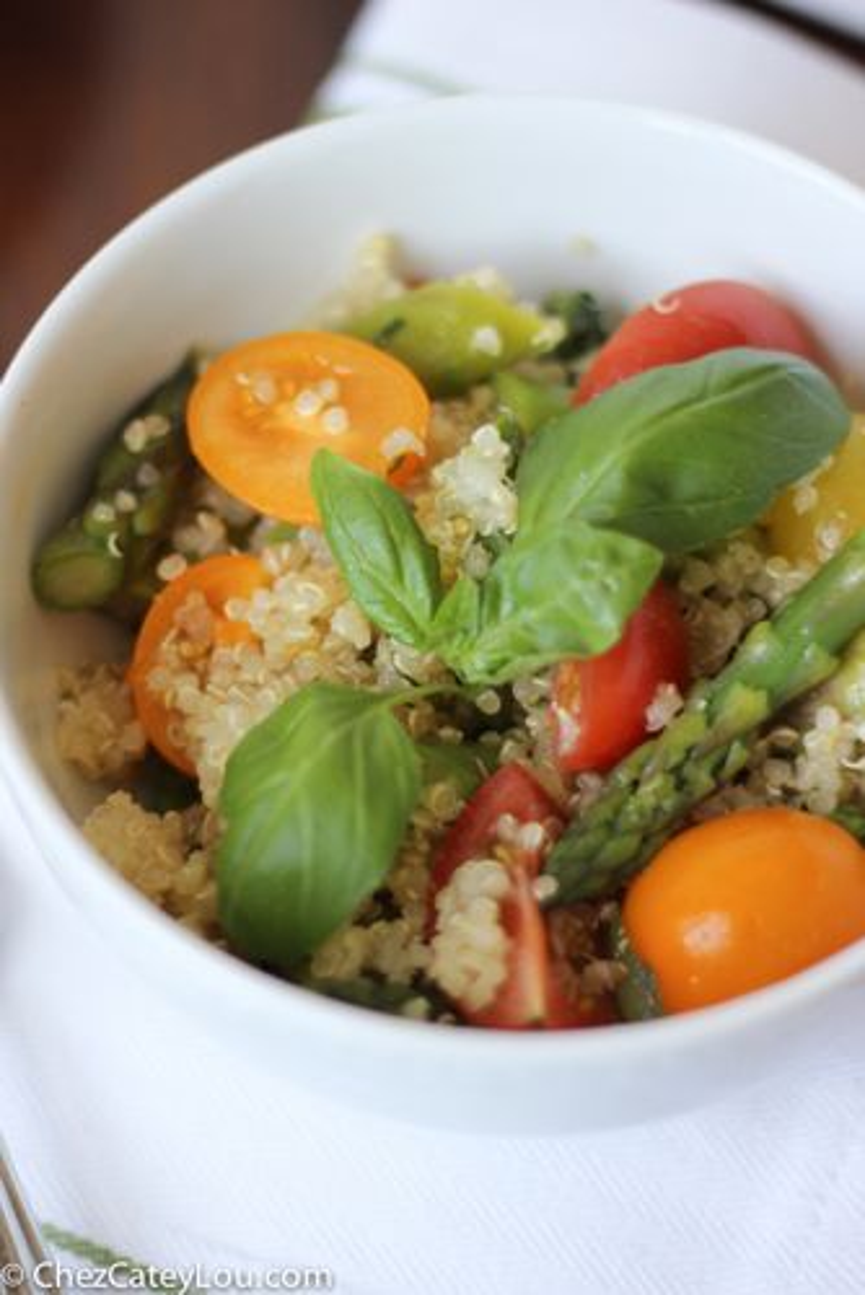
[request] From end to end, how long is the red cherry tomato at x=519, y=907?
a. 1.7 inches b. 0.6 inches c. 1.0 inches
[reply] c.
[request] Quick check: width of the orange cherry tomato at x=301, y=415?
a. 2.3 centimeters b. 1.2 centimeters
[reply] a.
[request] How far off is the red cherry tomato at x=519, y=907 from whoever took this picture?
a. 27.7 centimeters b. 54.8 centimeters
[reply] a.
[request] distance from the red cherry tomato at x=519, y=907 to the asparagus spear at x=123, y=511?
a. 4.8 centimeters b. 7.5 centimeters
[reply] b.
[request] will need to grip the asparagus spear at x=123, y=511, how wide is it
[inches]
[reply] 0.4 inches
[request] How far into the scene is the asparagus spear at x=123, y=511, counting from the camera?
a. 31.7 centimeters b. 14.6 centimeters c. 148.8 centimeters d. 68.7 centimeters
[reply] a.
